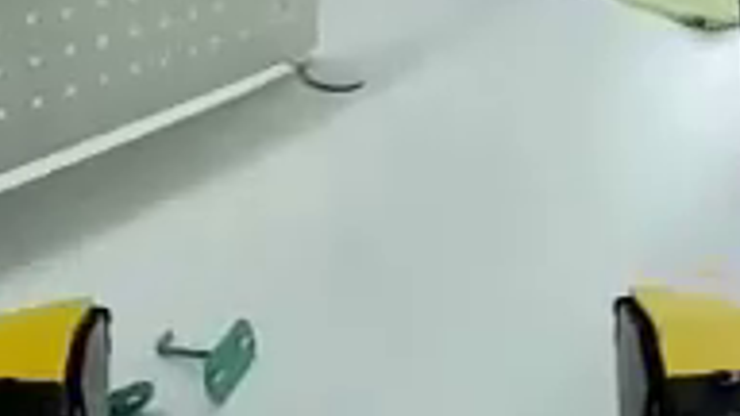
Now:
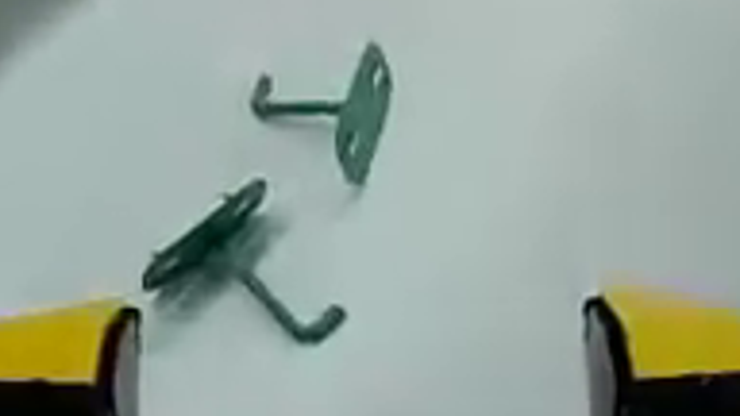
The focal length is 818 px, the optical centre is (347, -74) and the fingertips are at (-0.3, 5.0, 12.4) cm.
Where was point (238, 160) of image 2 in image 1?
[136, 370]
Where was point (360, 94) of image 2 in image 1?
[227, 348]
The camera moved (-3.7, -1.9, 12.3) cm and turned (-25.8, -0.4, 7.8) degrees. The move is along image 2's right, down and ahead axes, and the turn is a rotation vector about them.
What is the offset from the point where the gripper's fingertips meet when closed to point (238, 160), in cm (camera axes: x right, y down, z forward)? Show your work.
In image 1: (136, 370)
Lens distortion: too large to triangulate
Depth by eye ≈ 23.8 cm
Right of the camera ≈ -3.3 cm
Down from the camera ≈ 7.1 cm
Offset = (right, down, depth) − fingertips = (-3.3, 7.1, 23.8) − (-0.3, 5.0, 12.4) = (-3.0, 2.1, 11.4) cm
Would closing now pinch that exact spot? no
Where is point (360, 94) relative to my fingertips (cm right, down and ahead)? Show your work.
In image 1: (227, 348)
Lens distortion: too large to triangulate
Depth by eye ≈ 23.1 cm
Right of the camera = (x − centre x) × depth ÷ focal length = (360 − 347) × 23.1 ÷ 818 = 0.4 cm
Down from the camera = (y − centre y) × depth ÷ focal length = (94 − (-74)) × 23.1 ÷ 818 = 4.7 cm
Offset = (right, down, depth) − fingertips = (0.4, 4.7, 23.1) − (-0.3, 5.0, 12.4) = (0.7, -0.3, 10.7) cm
Would closing now pinch that exact spot? no
